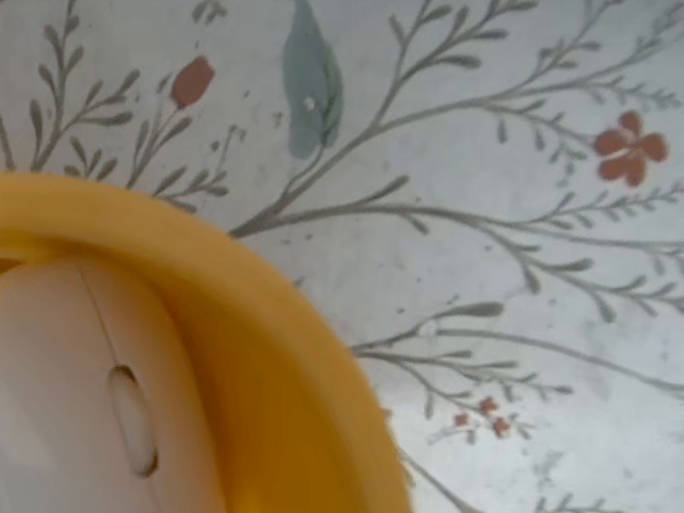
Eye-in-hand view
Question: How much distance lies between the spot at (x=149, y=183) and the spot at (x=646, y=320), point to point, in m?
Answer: About 0.115 metres

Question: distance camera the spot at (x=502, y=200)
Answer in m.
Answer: About 0.169 metres

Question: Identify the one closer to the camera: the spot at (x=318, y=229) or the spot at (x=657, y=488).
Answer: The spot at (x=318, y=229)

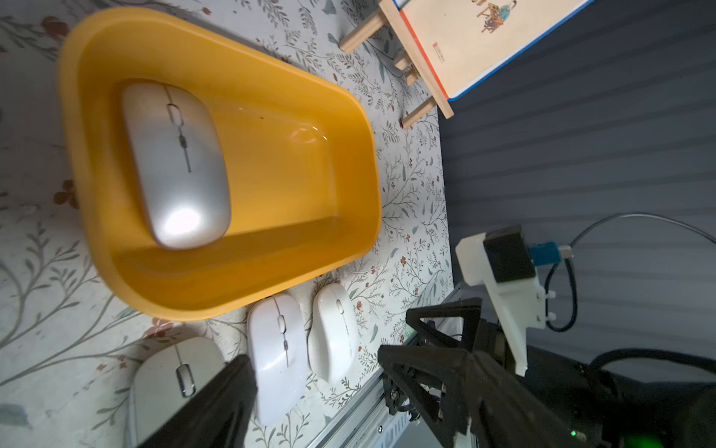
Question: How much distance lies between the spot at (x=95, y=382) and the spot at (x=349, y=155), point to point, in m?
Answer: About 0.271 metres

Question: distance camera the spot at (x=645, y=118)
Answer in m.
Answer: About 0.461 metres

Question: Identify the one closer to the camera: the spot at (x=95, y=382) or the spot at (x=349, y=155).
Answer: The spot at (x=95, y=382)

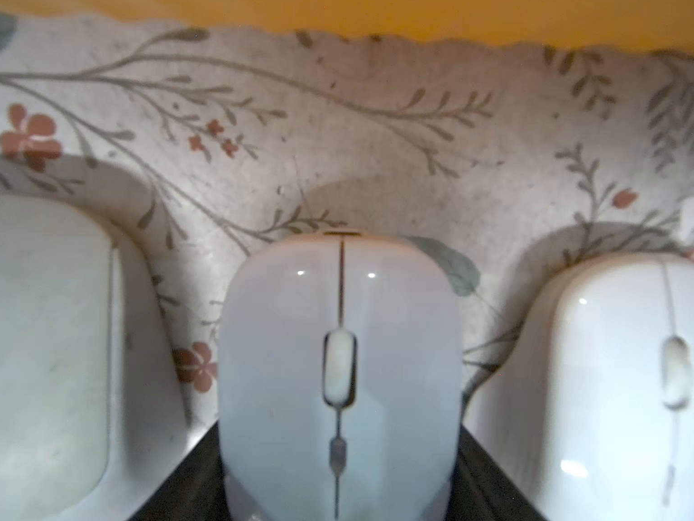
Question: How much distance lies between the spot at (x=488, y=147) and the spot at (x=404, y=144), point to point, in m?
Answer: About 0.023 metres

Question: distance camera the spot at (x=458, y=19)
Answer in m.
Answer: About 0.070 metres

